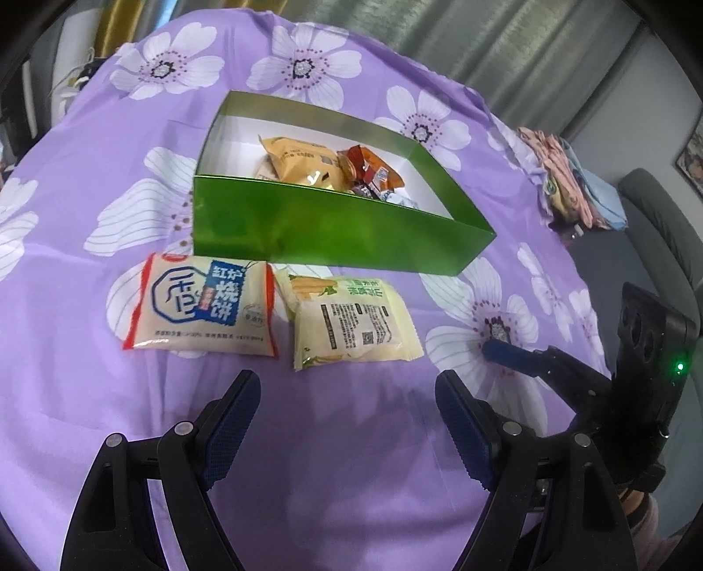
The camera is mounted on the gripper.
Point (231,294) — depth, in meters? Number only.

0.15

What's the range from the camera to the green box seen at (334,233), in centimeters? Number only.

19

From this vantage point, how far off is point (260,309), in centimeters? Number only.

16

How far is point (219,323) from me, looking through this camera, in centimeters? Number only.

14

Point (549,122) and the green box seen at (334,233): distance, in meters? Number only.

1.51

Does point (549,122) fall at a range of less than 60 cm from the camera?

No

